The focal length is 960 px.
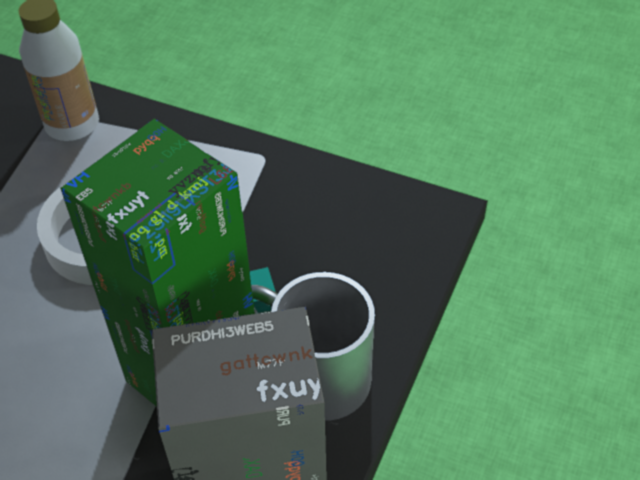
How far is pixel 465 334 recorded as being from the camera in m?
1.489

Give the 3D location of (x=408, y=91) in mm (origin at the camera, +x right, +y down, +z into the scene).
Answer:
(170, -285, 1840)

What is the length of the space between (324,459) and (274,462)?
2.9 cm

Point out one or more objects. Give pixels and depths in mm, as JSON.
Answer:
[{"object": "box", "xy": [241, 398], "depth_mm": 492}]

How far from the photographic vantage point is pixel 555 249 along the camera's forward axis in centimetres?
159.2

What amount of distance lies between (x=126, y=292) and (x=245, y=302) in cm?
8.8

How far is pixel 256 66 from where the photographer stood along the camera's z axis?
6.211 ft

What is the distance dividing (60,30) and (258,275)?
258 millimetres

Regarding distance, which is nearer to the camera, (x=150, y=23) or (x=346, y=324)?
(x=346, y=324)

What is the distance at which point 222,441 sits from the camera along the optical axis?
504 mm

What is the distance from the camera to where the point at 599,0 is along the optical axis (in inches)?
78.96

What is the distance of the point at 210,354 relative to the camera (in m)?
0.509

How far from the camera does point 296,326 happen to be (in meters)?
0.519

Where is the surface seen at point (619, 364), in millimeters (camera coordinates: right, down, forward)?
(453, 188, 1450)

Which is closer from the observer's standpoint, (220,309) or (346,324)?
(220,309)

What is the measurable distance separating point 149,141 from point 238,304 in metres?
0.126

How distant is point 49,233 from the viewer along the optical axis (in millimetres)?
742

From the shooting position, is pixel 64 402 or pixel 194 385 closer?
pixel 194 385
